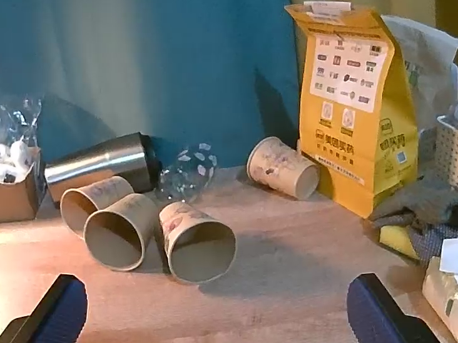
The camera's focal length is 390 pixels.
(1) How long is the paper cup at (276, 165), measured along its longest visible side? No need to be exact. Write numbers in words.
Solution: ten centimetres
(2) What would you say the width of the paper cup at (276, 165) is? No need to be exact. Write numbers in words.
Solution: six centimetres
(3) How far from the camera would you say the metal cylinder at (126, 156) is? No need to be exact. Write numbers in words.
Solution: fifty-three centimetres
